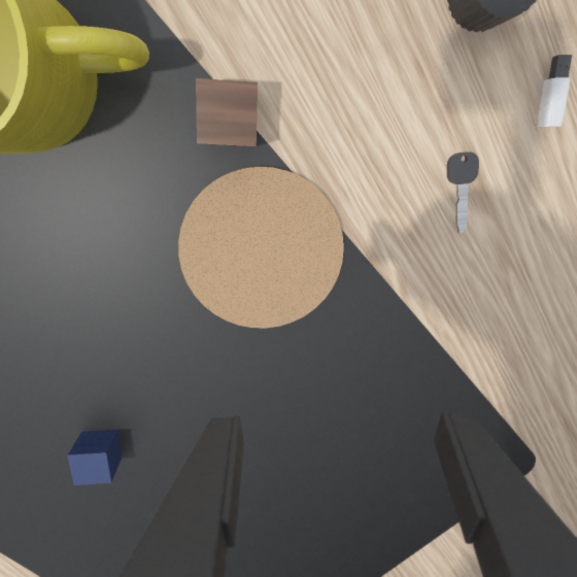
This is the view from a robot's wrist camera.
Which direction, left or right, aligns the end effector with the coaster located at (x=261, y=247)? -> left
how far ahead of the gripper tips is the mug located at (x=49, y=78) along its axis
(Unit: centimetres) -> 13.5
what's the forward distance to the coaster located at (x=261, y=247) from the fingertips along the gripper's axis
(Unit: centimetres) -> 16.4
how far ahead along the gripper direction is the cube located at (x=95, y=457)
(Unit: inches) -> 3.7
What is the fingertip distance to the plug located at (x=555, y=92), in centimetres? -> 24.6
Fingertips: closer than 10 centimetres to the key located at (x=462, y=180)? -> no
